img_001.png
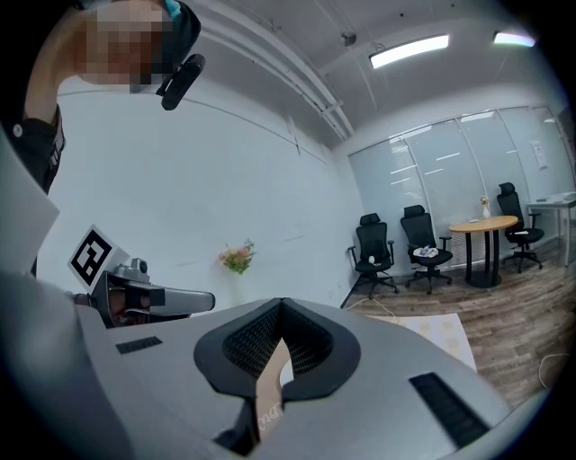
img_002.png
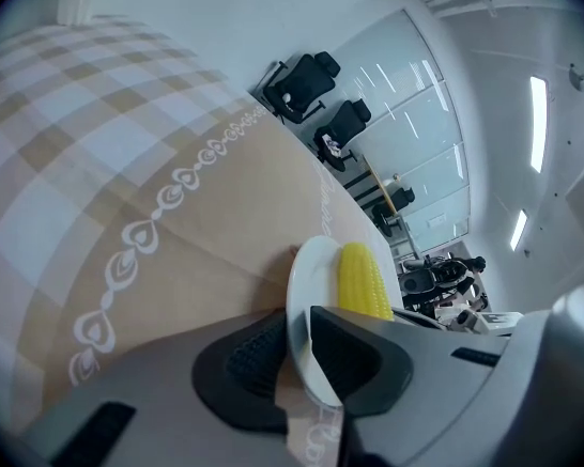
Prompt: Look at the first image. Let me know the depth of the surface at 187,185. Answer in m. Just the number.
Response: 0.62

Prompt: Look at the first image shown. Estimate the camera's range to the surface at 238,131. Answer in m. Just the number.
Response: 0.92

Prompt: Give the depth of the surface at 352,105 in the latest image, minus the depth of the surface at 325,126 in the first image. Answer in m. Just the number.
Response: -0.77

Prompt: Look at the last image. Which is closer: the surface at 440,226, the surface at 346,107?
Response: surface at 346,107

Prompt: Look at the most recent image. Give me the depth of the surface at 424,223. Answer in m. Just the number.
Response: 3.11

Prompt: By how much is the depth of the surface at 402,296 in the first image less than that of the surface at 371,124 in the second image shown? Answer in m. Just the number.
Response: 0.52

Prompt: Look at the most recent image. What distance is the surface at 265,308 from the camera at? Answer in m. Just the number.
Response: 0.11

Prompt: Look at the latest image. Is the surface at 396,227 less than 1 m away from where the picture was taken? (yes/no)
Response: No

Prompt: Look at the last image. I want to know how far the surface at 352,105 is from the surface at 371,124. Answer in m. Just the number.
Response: 0.44

